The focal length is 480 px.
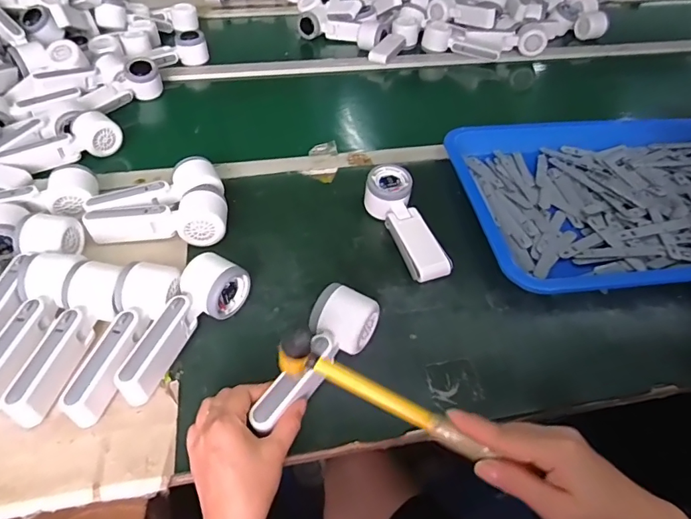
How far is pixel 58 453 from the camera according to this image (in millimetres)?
415

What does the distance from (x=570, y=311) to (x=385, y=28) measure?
73.9 cm

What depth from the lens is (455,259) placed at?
2.017 feet

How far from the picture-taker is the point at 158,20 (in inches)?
41.44

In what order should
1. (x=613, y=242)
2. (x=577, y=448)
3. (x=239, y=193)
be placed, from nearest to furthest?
1. (x=577, y=448)
2. (x=613, y=242)
3. (x=239, y=193)

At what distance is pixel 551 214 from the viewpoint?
64.5 centimetres

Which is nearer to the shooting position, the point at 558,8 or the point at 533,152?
the point at 533,152

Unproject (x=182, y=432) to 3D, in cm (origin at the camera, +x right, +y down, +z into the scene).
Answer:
(-14.6, 15.4, 43.4)

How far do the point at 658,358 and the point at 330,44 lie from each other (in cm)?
89.3

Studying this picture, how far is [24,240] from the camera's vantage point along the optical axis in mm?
528

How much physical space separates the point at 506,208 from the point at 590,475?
0.386 m

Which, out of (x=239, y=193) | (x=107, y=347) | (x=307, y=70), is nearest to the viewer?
(x=107, y=347)

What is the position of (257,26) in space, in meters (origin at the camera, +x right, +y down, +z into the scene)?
(-0.246, -0.656, 1.302)

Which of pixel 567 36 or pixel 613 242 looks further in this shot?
pixel 567 36

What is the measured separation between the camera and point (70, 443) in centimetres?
42.2

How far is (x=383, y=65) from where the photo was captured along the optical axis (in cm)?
95.8

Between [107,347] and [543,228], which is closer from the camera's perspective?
[107,347]

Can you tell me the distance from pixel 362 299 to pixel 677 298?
1.177 feet

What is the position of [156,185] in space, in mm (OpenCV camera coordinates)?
(-241, -96, 601)

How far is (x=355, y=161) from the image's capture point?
726 millimetres

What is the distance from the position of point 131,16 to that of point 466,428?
3.466 feet

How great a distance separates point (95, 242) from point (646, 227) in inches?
27.35

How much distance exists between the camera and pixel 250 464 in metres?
0.370
